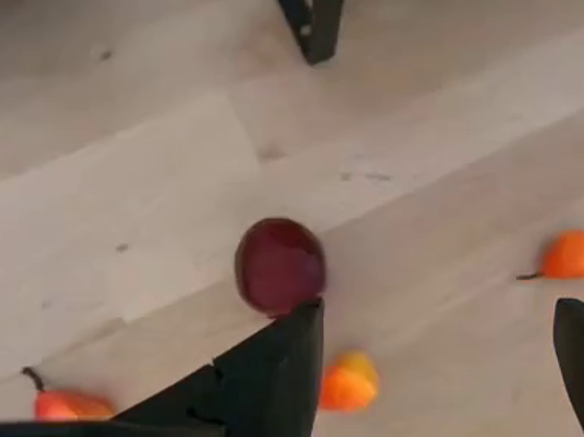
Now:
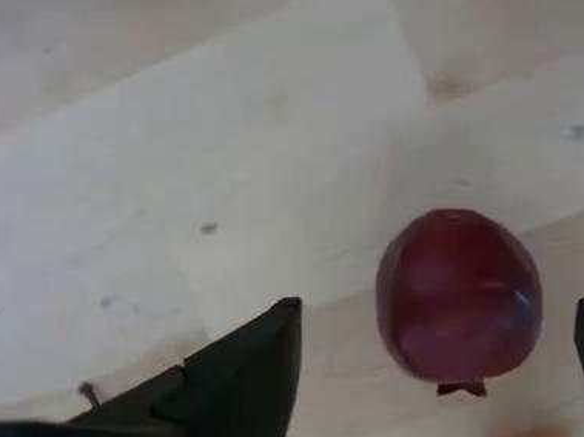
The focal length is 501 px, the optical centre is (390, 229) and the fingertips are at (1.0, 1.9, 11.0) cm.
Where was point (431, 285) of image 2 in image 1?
[259, 252]
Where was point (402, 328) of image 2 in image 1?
[249, 282]
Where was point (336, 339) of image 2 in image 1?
[212, 311]
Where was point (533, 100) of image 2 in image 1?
[319, 161]
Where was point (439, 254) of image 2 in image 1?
[262, 236]
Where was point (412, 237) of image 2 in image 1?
[251, 233]
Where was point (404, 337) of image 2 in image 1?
[251, 287]
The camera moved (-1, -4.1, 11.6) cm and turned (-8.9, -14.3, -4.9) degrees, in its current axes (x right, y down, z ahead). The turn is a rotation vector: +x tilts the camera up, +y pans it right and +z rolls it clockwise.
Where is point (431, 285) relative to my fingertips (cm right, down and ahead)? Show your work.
Match in image 1: (259, 252)
Lens distortion: small
Without the rotation = (259, 252) rotated by (8.9, 14.3, 4.9) degrees = (388, 168)
Parallax in y = 168 - 285 = -117 px
Pixels from centre = 168 - 229 = -61 px
Depth = (focal length × move down - pixels from centre × move ahead) / parallax = (501 × (-4.1) - (-61) × 11.6) / (-117) = (-2054.1 - (-707.6)) / (-117) = -1346.5 / (-117) = 11.5 cm
Right of the camera = (x - centre x) × depth / focal length = (431 - 390) × 11.5 / 501 = 0.9 cm
Down from the camera = (y - centre y) × depth / focal length = (285 - 229) × 11.5 / 501 = 1.3 cm
From the fingertips = (right, down, depth) - fingertips = (0.9, 1.3, 11.5) - (1.0, 1.9, 11.0) = (-0.1, -0.6, 0.5) cm
If I closed now, would that point be between the fingertips? maybe
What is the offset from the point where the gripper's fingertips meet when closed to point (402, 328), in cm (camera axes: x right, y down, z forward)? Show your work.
Match in image 1: (249, 282)
Lens distortion: small
Without the rotation = (249, 282) rotated by (8.9, 14.3, 4.9) degrees = (377, 197)
Parallax in y = 197 - 328 = -131 px
Pixels from centre = 197 - 229 = -32 px
Depth = (focal length × move down - pixels from centre × move ahead) / parallax = (501 × (-4.1) - (-32) × 11.6) / (-131) = (-2054.1 - (-371.2)) / (-131) = -1682.9 / (-131) = 12.8 cm
Right of the camera = (x - centre x) × depth / focal length = (402 - 390) × 12.8 / 501 = 0.3 cm
Down from the camera = (y - centre y) × depth / focal length = (328 - 229) × 12.8 / 501 = 2.5 cm
From the fingertips = (right, down, depth) - fingertips = (0.3, 2.5, 12.8) - (1.0, 1.9, 11.0) = (-0.7, 0.6, 1.8) cm
If I closed now, would that point be between the fingertips? no
